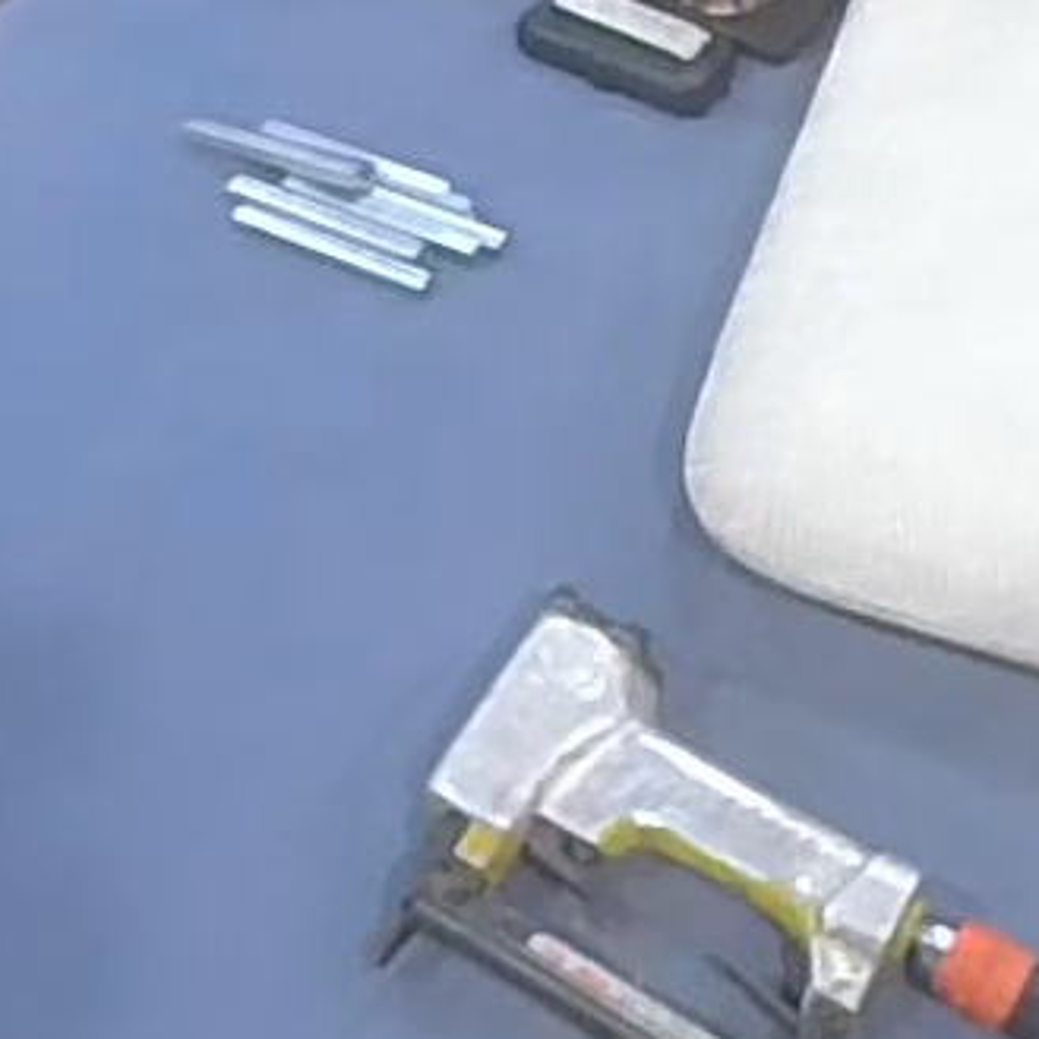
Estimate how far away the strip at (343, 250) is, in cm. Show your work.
Opposite edges: (231, 210), (431, 286)
Physical size ≈ 9.8 cm
Size in pixels = √((431 − 231)² + (286 − 210)²) = 214 px
Focal length ≈ 1880 px
Depth = focal length × physical size / size in pixels = 1880 × 9.8 / 214 = 86.1 cm
